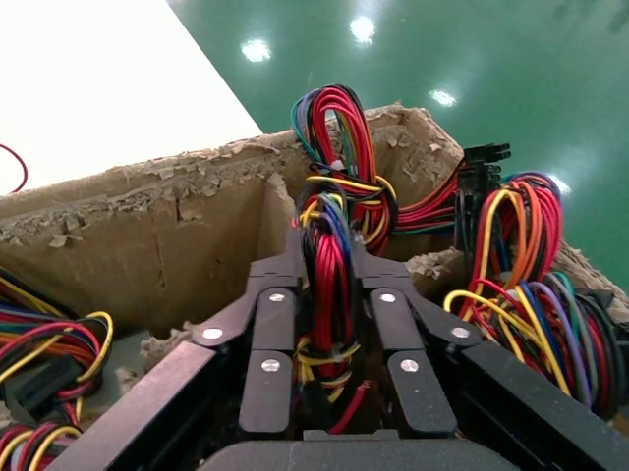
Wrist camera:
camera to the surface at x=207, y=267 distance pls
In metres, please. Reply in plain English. Relative to the camera, the surface at x=207, y=267 sits at a depth of 0.27 m.
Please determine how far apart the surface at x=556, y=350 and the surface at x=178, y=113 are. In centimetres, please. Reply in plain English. The surface at x=556, y=350 and the surface at x=178, y=113 are 56 cm apart.
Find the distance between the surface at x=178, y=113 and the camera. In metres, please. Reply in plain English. From where the picture was taken, the surface at x=178, y=113 is about 0.60 m away.
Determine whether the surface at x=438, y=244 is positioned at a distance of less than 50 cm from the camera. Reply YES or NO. YES
